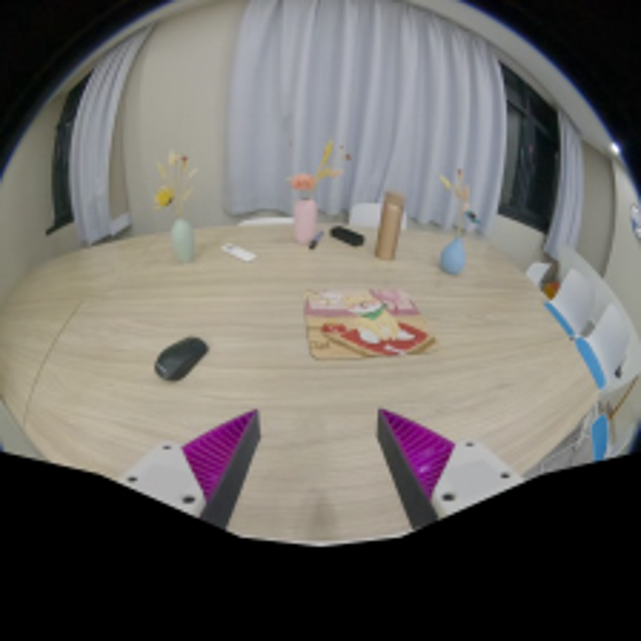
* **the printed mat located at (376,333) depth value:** 19.0 in.
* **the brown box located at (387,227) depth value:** 26.7 in.
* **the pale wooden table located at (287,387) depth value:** 14.8 in.
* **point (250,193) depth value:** 45.8 in.
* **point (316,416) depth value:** 13.4 in.
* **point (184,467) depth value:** 3.0 in.
